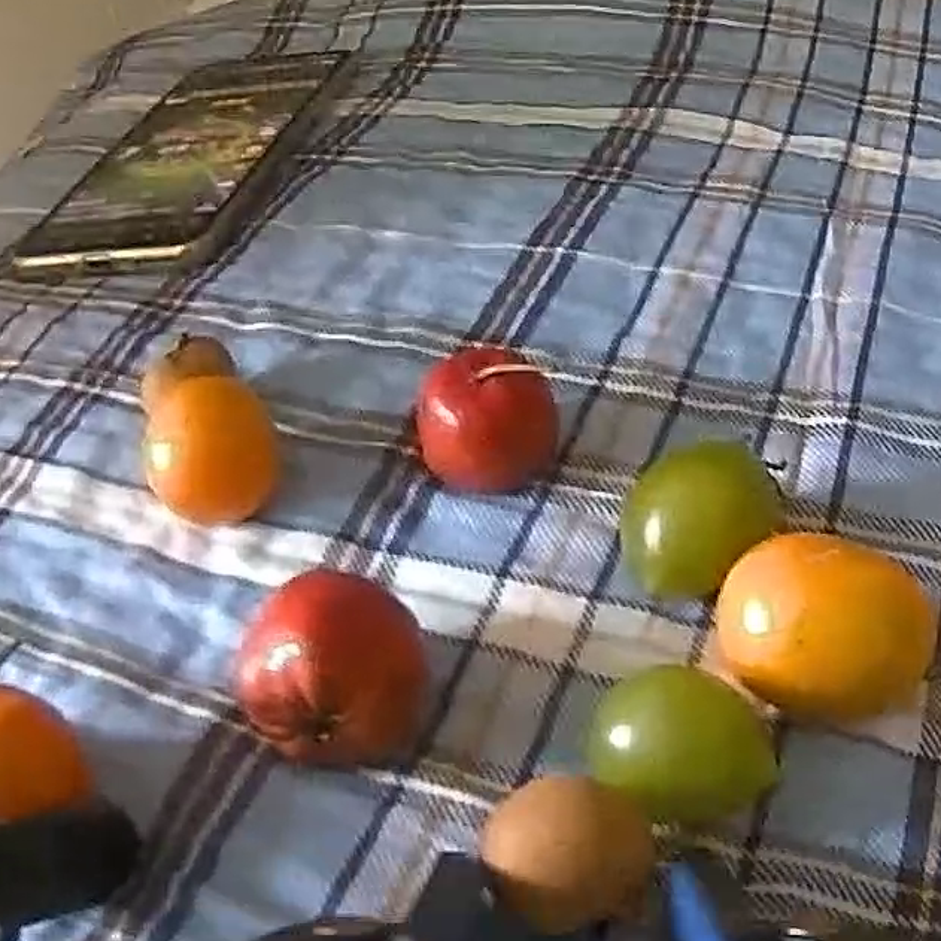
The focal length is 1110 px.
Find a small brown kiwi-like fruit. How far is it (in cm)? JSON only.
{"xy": [568, 844], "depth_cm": 15.7}
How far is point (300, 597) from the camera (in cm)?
18.4
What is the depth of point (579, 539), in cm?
23.0
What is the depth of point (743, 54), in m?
0.380
